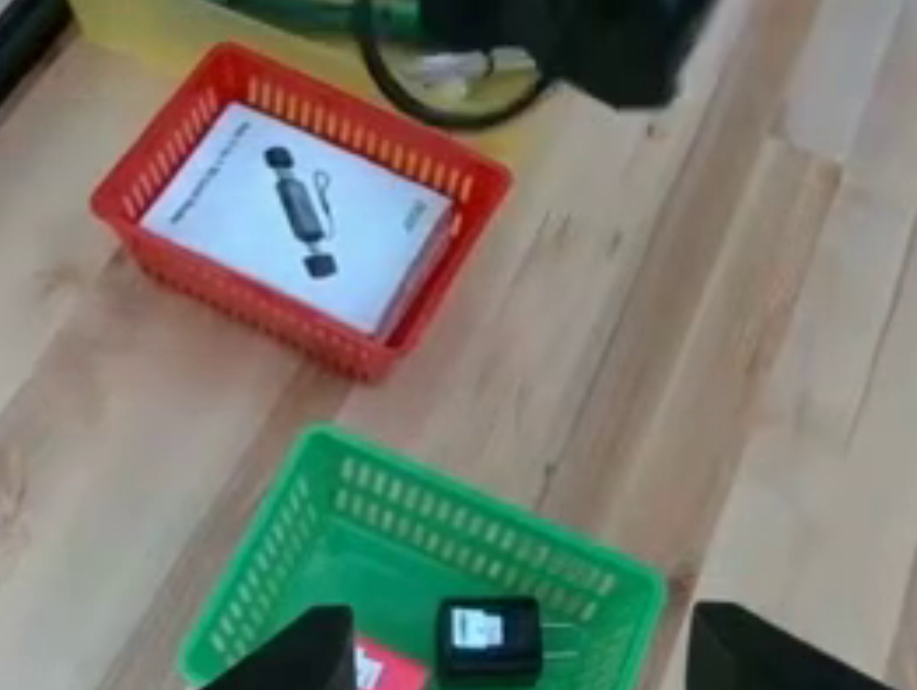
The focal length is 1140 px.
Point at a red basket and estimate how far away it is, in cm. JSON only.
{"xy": [239, 78], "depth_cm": 53.0}
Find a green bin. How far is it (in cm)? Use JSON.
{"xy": [379, 537], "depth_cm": 48.3}
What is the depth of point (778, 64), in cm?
63.1
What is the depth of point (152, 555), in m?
0.47
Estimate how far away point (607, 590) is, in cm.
44.4
